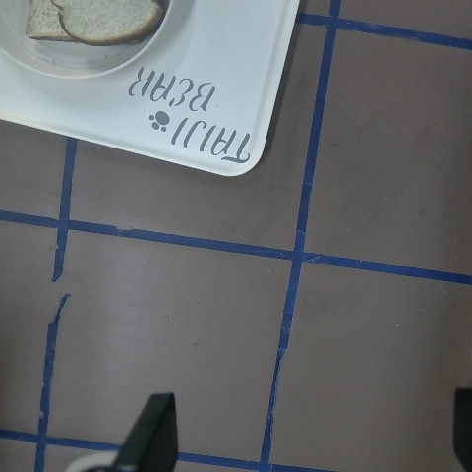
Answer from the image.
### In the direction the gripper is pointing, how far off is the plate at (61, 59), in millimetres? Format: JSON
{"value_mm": 317}

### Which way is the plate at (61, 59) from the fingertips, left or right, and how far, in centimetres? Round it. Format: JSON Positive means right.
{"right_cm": -23}

